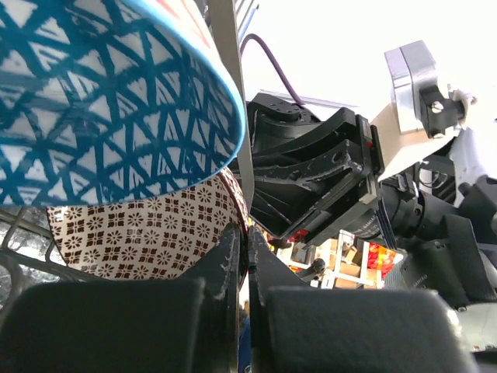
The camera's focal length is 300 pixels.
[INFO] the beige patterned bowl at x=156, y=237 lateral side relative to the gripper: left
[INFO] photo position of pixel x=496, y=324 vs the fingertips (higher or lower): lower
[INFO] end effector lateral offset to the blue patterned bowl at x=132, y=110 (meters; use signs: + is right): -0.042
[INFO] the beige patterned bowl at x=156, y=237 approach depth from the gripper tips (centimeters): 1.2
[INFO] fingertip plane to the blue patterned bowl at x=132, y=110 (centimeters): 1.3
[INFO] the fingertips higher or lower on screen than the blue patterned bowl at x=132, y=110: lower
